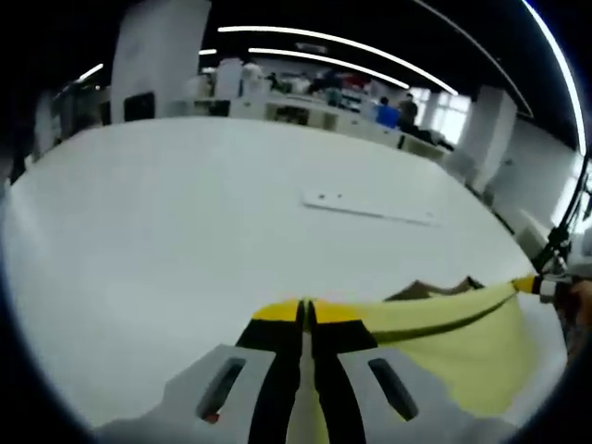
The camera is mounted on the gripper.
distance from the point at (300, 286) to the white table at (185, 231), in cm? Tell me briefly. My estimate is 14.2 centimeters.
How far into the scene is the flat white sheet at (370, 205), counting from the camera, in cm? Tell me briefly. The flat white sheet at (370, 205) sits about 31.8 centimeters away.
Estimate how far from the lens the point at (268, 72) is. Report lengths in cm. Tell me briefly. 467.4 centimeters or so.
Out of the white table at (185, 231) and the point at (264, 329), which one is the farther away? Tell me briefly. It's the white table at (185, 231).
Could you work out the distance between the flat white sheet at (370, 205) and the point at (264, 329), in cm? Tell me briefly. I get 28.2 centimeters.
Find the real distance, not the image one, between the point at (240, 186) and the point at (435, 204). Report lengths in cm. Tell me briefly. roughly 42.4 centimeters
